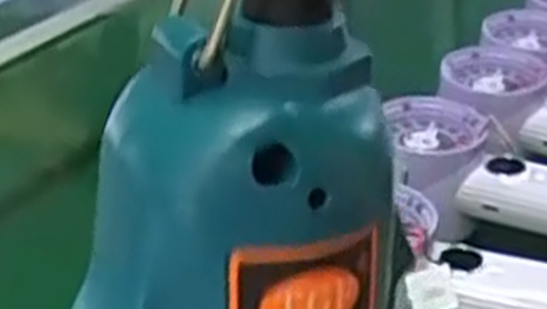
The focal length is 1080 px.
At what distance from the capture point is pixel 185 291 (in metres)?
0.13

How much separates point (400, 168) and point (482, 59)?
14.4 cm

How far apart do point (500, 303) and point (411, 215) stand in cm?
6.3

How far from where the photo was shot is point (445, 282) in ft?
1.55

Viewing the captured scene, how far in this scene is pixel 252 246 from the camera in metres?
0.12

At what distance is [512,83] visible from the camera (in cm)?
65.1

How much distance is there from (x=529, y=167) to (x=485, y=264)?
93 millimetres

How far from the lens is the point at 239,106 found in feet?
0.41

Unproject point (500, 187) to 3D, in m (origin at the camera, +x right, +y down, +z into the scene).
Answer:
(0.118, 0.017, 0.558)

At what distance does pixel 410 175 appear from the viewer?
553 mm

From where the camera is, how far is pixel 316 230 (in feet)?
0.41

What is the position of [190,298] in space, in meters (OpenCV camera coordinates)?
(-0.010, 0.017, 0.127)

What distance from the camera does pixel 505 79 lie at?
2.138 feet

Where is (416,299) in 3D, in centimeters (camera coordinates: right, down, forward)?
(6.3, 6.4, 47.7)

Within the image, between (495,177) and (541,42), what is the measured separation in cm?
19.6

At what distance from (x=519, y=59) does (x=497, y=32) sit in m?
0.08

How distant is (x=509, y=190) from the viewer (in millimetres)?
556
